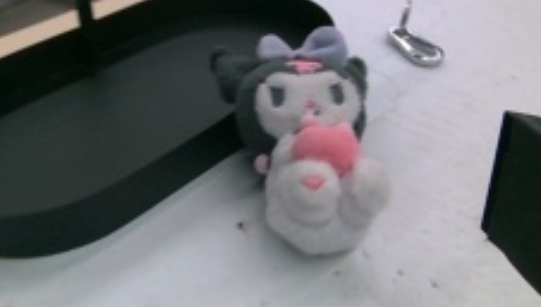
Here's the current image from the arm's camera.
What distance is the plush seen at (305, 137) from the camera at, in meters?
0.233

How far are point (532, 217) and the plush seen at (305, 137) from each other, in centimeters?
14.4

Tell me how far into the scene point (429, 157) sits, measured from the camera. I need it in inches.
12.3

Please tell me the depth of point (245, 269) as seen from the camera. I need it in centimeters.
24.6

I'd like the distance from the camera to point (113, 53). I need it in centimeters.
38.5

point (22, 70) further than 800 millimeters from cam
No

